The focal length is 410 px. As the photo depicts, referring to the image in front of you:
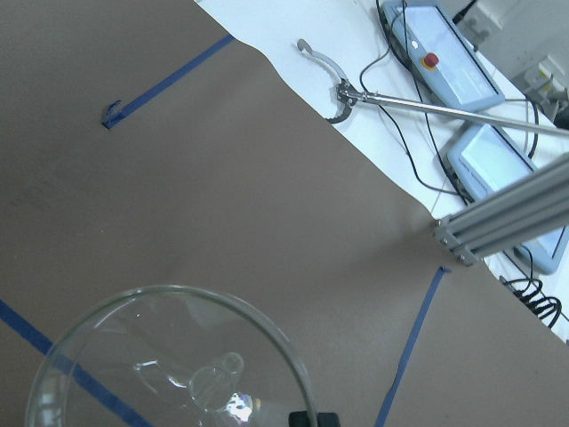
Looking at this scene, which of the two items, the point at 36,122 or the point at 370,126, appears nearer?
the point at 36,122

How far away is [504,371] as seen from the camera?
1.693 feet

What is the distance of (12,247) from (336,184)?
34.5 cm

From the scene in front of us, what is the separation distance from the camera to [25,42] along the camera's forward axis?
0.408m

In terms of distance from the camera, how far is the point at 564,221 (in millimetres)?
440

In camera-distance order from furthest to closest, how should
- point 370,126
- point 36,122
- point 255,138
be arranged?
point 370,126 → point 255,138 → point 36,122

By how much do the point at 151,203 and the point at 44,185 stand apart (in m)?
0.091

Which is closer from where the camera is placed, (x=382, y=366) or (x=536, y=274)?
(x=382, y=366)

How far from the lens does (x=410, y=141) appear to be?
0.798 metres

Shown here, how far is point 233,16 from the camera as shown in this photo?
0.725m

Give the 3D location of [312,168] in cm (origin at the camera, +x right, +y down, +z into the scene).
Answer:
(3.4, -5.8, 50.9)

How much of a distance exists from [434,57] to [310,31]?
268mm

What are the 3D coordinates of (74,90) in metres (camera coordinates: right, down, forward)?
(-0.209, -0.124, 0.410)

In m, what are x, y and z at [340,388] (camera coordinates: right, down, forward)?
(0.055, 0.171, 0.407)

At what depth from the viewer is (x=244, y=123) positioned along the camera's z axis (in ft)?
1.610

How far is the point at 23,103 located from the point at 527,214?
0.530m

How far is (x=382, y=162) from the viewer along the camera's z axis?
74.2 cm

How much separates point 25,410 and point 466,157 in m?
0.787

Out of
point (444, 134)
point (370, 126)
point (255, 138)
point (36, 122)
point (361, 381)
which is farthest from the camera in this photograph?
point (444, 134)

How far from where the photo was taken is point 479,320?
531 millimetres

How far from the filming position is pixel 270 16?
2.531 ft

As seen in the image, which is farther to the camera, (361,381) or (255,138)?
(255,138)
